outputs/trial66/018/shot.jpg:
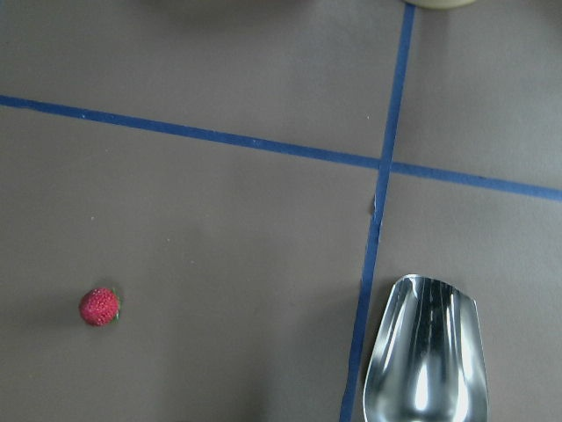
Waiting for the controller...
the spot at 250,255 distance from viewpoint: 14.4 in
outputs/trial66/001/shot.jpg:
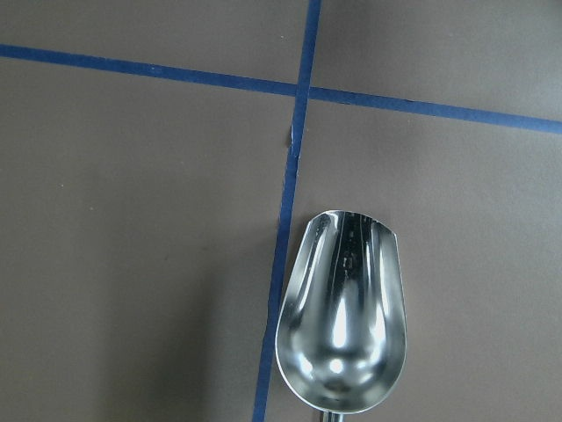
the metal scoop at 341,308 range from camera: 12.4 in
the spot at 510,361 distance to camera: 13.5 in
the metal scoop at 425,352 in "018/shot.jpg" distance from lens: 13.2 in
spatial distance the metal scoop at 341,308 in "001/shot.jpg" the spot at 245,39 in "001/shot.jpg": 9.0 in
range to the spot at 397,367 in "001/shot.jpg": 12.2 in
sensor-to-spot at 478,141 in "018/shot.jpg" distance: 14.6 in
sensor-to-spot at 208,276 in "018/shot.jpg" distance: 14.3 in
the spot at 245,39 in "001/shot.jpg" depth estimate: 13.0 in
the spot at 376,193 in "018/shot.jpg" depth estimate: 14.5 in
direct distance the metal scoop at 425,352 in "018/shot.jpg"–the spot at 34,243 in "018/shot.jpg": 14.1 in
